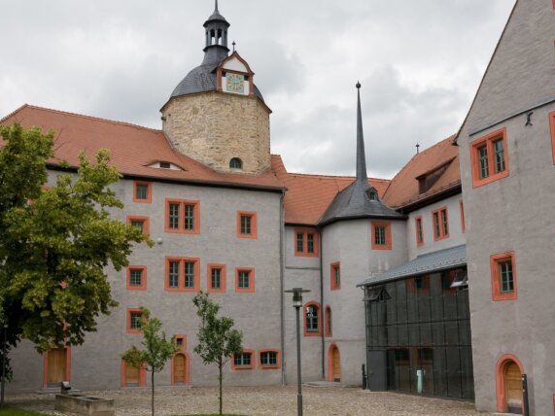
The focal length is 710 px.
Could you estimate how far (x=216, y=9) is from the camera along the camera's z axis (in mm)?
40903

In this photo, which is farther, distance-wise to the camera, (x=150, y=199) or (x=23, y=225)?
(x=150, y=199)

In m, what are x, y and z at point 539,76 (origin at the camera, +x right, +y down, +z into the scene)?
(7.43, -3.73, 20.05)

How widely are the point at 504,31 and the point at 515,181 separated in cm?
466

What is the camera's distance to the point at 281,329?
34.8 meters

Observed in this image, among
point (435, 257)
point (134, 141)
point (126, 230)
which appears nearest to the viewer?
point (126, 230)

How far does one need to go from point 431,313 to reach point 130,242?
1406cm

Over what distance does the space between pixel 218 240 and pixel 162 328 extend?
16.2 ft

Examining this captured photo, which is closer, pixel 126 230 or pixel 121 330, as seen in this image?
pixel 126 230

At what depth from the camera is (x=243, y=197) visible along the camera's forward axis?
35.3 m

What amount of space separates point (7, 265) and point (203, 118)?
15.5 metres

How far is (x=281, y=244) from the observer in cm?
3566

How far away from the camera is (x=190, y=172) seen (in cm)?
3456

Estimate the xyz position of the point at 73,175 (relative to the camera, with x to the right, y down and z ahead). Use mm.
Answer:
(-9016, -1438, 31459)

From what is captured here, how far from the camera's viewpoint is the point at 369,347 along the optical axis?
1222 inches

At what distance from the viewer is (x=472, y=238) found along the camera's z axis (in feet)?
73.1

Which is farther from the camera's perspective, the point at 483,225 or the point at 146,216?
the point at 146,216

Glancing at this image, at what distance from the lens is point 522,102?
67.6ft

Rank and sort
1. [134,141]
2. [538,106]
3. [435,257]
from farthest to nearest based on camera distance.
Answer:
[134,141] > [435,257] > [538,106]

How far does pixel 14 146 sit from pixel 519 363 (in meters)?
17.2

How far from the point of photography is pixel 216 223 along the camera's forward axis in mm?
34336

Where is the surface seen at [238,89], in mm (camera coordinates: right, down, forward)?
(-2057, -6247, 37610)

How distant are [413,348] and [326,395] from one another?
155 inches
